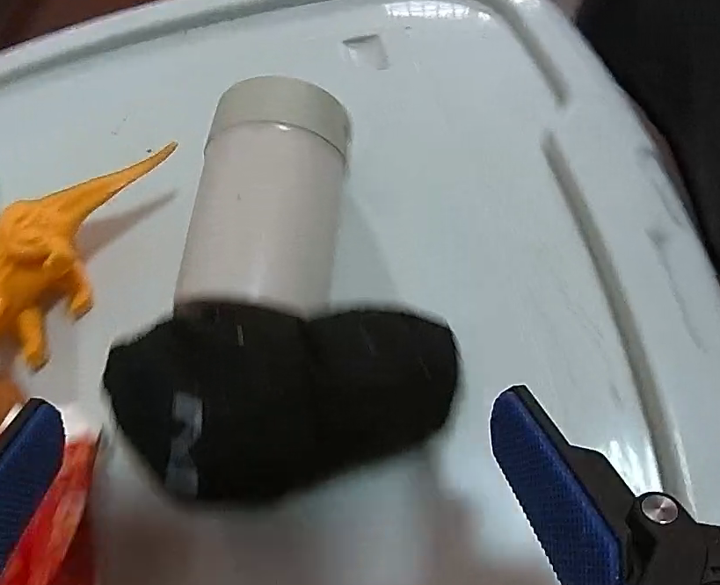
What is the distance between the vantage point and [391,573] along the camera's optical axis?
0.144 meters

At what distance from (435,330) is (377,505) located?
5.6 cm

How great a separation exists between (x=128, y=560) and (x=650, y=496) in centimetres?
14.8

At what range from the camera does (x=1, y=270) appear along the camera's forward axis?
0.537ft

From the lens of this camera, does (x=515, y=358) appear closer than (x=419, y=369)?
No

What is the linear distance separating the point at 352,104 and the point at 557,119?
0.089m

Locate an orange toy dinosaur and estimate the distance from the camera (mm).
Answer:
(18,267), 166 mm

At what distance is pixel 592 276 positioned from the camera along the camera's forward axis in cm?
18.3

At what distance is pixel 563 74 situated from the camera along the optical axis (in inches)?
8.56

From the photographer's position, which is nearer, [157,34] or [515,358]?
[515,358]

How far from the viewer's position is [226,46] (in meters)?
0.248

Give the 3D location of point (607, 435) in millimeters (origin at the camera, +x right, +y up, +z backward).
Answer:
(81, -46, -158)

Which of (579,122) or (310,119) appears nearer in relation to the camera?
(310,119)

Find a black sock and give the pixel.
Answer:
(282,408)

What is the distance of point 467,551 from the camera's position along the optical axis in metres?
0.145

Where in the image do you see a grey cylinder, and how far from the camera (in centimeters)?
(265, 205), 15.0 centimeters

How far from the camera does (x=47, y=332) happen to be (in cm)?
18.5

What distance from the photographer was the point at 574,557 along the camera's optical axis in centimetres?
7.7

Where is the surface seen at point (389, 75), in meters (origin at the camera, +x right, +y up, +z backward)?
(0.015, 0.097, -0.231)

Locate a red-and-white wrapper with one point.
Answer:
(49, 548)
